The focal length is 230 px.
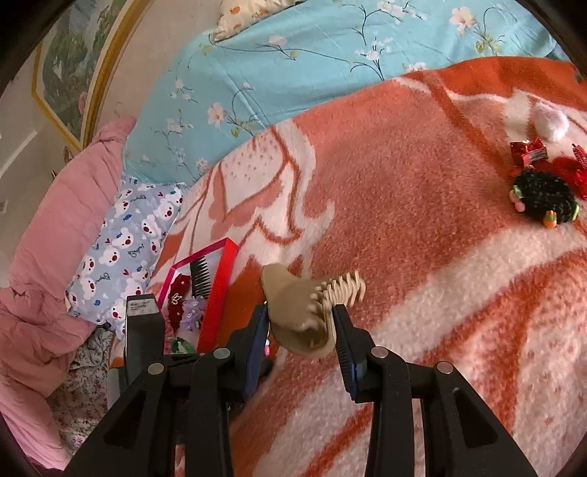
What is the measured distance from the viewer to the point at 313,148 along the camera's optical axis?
1.228 feet

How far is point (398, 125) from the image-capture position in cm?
27.0

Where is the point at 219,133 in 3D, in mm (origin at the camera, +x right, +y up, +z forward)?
(-194, 296, 487)

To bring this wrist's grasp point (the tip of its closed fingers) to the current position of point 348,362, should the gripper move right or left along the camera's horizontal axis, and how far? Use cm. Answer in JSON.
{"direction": "right", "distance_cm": 1.8}

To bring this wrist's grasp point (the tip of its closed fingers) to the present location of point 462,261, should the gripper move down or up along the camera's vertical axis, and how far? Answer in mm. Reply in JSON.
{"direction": "up", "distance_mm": 30}

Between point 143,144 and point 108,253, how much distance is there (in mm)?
370

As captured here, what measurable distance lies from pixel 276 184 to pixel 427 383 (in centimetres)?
39.8

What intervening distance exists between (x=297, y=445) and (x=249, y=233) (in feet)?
1.075

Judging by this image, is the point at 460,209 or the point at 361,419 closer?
the point at 361,419

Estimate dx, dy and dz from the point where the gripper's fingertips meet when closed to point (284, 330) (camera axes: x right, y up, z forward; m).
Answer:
(-0.009, -0.011, 0.002)

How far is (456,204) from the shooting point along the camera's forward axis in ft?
0.537

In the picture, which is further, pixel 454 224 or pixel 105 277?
pixel 105 277

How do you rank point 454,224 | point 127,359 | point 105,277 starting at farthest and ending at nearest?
point 105,277, point 454,224, point 127,359

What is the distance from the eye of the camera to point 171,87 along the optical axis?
0.388m

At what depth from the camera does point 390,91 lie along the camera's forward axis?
284mm

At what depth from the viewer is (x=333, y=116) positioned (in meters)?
0.341

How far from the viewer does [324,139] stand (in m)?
0.361

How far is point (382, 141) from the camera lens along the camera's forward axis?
276 mm

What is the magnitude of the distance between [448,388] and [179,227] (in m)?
0.717

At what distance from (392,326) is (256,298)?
197 millimetres

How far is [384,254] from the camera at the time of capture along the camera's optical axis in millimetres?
199

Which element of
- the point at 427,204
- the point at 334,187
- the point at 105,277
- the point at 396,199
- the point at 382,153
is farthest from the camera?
the point at 105,277

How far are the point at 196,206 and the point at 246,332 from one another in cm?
58.8

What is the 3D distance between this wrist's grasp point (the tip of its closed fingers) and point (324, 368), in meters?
0.077

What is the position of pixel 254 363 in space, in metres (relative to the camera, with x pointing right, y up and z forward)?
(-0.017, -0.043, 0.080)

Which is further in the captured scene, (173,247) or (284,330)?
(173,247)

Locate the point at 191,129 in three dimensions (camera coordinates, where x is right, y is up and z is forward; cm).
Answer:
(-27.8, 32.0, 48.4)
